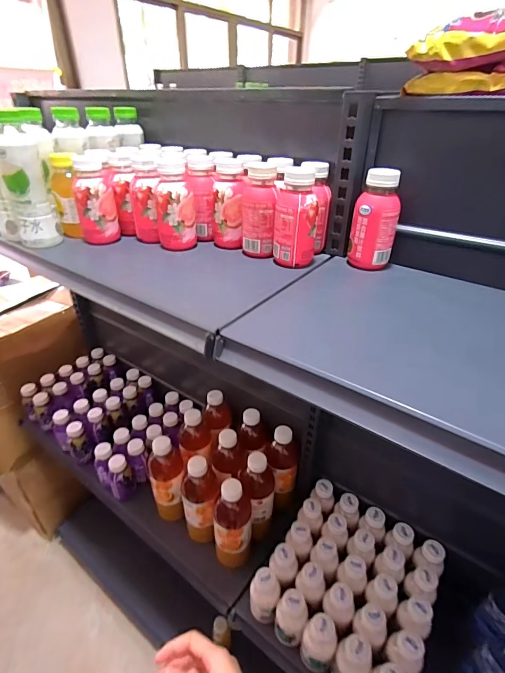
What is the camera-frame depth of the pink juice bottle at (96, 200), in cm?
57.3
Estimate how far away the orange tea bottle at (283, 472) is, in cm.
84.9
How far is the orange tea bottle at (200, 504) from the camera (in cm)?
78.0
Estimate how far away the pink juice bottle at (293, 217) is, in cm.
49.9
